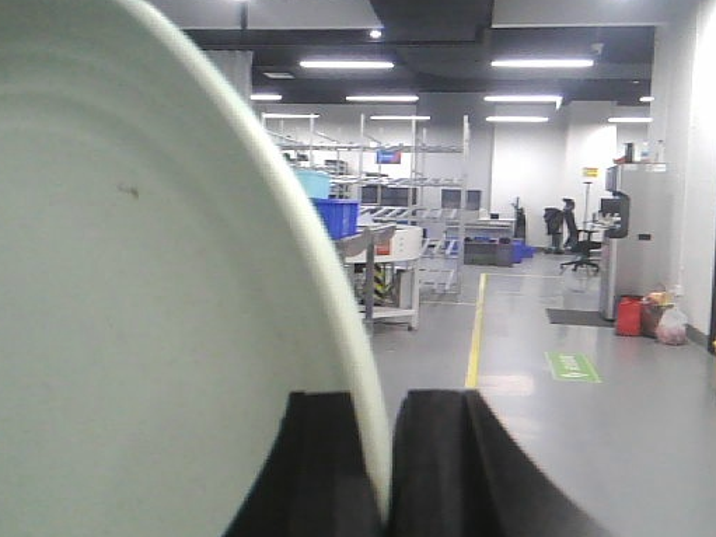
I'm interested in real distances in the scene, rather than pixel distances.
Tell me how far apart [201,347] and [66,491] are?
0.06m

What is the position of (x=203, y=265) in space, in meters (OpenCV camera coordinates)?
(-0.034, -0.001, 0.157)

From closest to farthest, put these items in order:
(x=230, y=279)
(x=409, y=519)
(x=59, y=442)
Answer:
(x=409, y=519) < (x=230, y=279) < (x=59, y=442)

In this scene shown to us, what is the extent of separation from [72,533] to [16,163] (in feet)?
0.32

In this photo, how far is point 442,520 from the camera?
3.33 inches

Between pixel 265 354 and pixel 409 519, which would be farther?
pixel 265 354

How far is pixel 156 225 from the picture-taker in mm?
160

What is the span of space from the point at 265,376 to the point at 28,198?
79 mm

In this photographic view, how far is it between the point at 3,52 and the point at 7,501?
11.8 centimetres

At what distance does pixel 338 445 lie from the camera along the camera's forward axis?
9.3 cm

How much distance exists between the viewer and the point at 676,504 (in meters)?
2.19

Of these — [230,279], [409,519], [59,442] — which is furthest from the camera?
[59,442]

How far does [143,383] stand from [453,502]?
4.64 inches

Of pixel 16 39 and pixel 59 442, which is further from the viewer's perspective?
pixel 59 442

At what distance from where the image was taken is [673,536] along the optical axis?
200.4 centimetres

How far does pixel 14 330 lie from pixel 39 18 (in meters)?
0.09

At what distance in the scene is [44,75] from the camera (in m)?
0.16

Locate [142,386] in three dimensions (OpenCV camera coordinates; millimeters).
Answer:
(-56, 30, 184)

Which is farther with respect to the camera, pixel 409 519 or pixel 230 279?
pixel 230 279

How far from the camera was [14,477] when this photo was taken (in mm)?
196

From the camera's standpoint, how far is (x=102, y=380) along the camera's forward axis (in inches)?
7.46

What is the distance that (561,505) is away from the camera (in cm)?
8.3

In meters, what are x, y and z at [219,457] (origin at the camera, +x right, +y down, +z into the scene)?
(-0.034, 0.046, 0.174)
